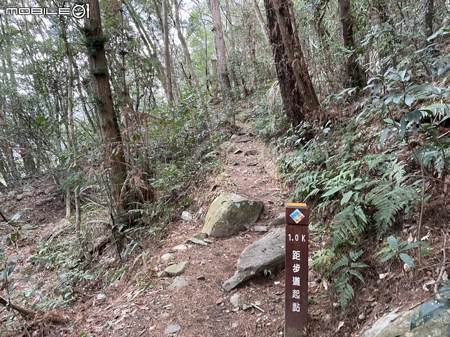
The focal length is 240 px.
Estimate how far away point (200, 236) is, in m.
4.234
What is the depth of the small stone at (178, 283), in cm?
324.8
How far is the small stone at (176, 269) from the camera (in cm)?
351.2
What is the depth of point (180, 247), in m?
4.074
